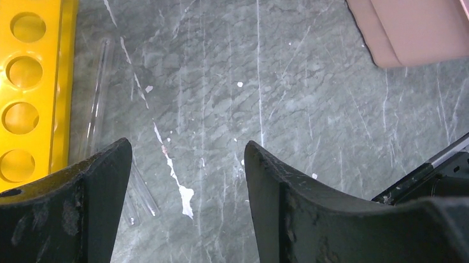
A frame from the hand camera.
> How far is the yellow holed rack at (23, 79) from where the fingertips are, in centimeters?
13.1 cm in a straight line.
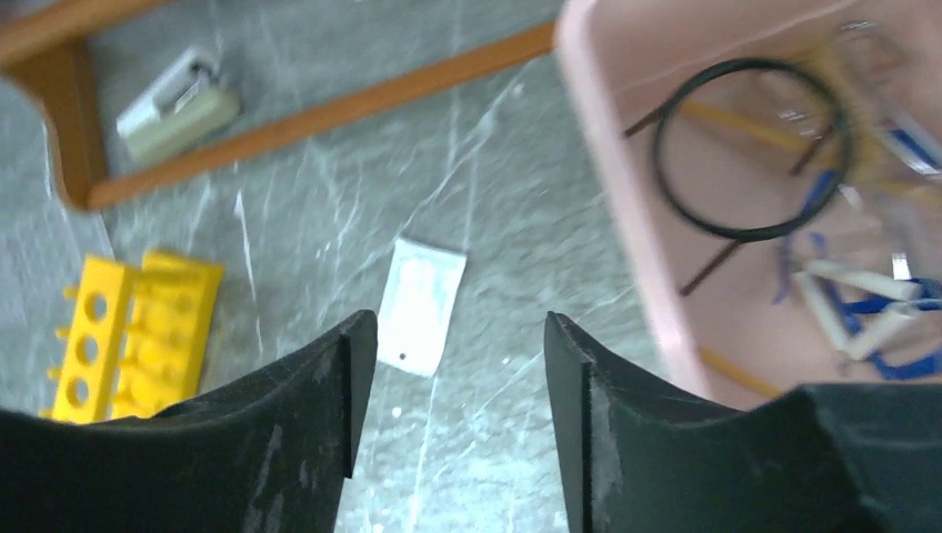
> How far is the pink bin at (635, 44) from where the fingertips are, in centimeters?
19.5 cm in a straight line.
